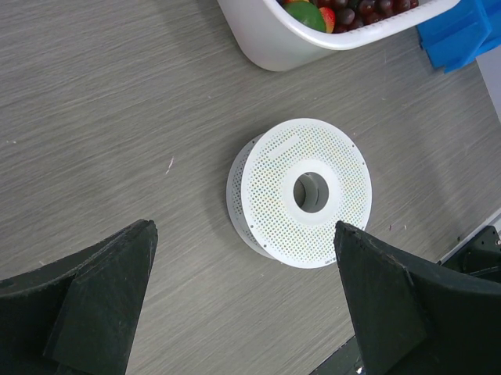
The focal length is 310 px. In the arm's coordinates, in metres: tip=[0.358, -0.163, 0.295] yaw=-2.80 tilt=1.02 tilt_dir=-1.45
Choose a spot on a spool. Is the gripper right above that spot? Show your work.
Spool: at (274, 191)
Where the gripper would land: (175, 223)
Error right in the picture ≈ 0.113 m
Error up in the picture ≈ 0.040 m
Picture right, in the arm's axes = (cos(yaw), sin(yaw)) = (cos(-2.80), sin(-2.80)) = (-0.942, -0.335)
Picture up, in the arm's axes = (-sin(yaw), cos(yaw)) = (0.335, -0.942)
Move = error right × picture right + error up × picture up = 0.113 × (-0.942, -0.335) + 0.040 × (0.335, -0.942) = (-0.093, -0.076) m
Target = tip + move = (0.358, -0.163) + (-0.093, -0.076) = (0.265, -0.239) m
Distance to move = √((-0.093)² + (-0.076)²) = 0.120 m
Lined up (within 0.02 m)? 0.120 ≥ 0.02, so no
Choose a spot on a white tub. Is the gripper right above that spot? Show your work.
White tub: at (275, 42)
Where the gripper would land: (175, 223)
Error right in the picture ≈ 0.100 m
Error up in the picture ≈ 0.216 m
Picture right, in the arm's axes = (cos(yaw), sin(yaw)) = (cos(-2.80), sin(-2.80)) = (-0.942, -0.335)
Picture up, in the arm's axes = (-sin(yaw), cos(yaw)) = (0.335, -0.942)
Move = error right × picture right + error up × picture up = 0.100 × (-0.942, -0.335) + 0.216 × (0.335, -0.942) = (-0.022, -0.237) m
Target = tip + move = (0.358, -0.163) + (-0.022, -0.237) = (0.336, -0.400) m
Distance to move = √((-0.022)² + (-0.237)²) = 0.238 m
Lined up (within 0.02 m)? 0.238 ≥ 0.02, so no
